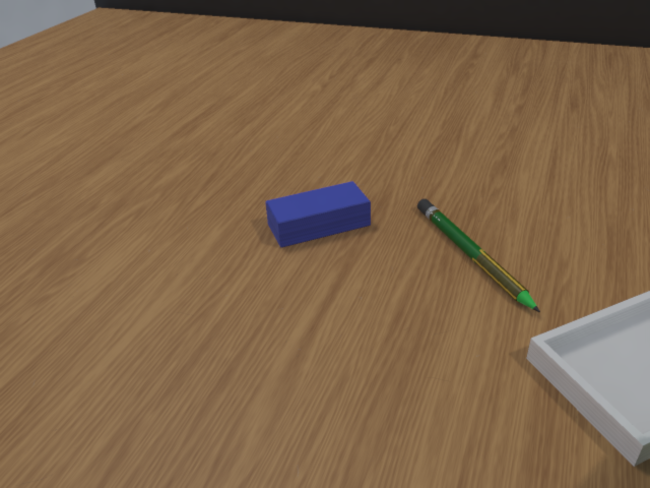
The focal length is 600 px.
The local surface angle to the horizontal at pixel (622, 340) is 0°.
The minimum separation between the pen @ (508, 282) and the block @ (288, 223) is 42 mm.
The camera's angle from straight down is 54°.
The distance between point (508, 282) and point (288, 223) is 158 mm.
